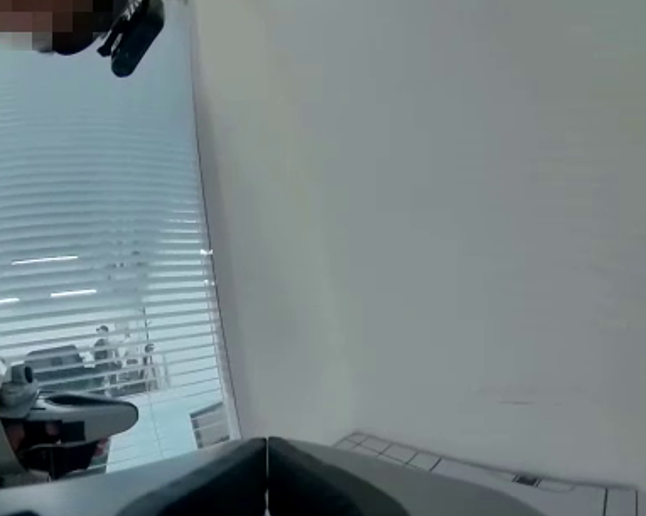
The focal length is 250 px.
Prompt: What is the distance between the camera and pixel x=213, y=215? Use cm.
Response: 48.9

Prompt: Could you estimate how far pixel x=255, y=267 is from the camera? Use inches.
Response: 20.3

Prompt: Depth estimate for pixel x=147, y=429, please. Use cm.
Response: 31.1

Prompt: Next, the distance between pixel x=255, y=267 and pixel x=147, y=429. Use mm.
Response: 383

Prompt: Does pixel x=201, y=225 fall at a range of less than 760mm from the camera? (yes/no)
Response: yes

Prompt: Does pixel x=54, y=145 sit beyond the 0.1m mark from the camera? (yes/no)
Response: yes

